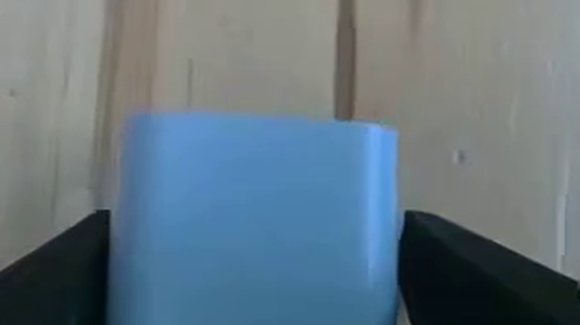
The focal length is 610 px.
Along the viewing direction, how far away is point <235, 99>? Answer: 0.114 m
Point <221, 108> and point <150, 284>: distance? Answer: 0.040 m
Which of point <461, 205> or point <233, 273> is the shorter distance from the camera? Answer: point <233, 273>
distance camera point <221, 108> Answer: 0.113 m
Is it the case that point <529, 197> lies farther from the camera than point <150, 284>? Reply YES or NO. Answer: YES
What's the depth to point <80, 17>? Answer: 0.112 m
